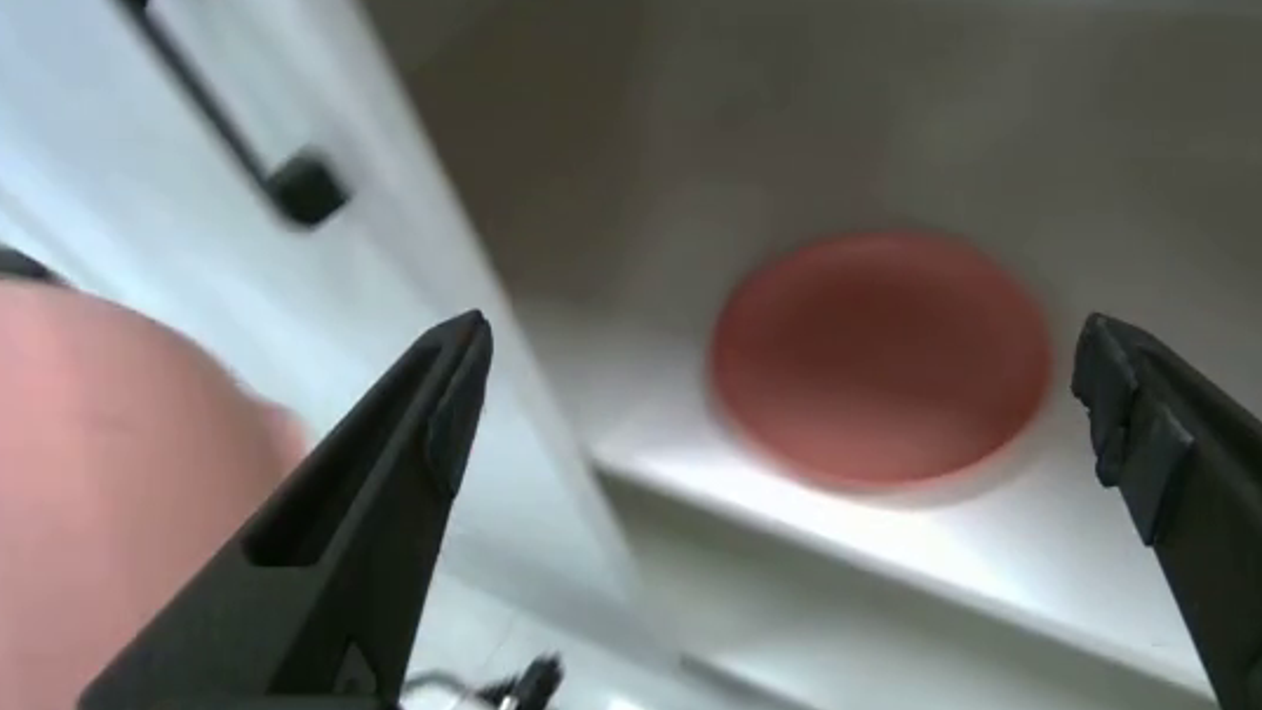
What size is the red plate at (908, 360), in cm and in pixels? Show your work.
Physical span ~ 15.4 cm
Edge pixels: (710, 360), (1049, 360)
Span in the image = 1049 - 710 = 339 px
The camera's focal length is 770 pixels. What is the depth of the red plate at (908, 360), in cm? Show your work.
Depth = focal length * physical span / span in the image = 770 * 15.4 / 339 = 35.0 cm
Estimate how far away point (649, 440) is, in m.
0.369
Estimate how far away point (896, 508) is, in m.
0.325
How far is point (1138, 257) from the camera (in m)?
0.384
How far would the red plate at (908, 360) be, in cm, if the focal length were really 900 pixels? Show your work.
Depth = focal length * physical span / span in the image = 900 * 15.4 / 339 = 40.9 cm
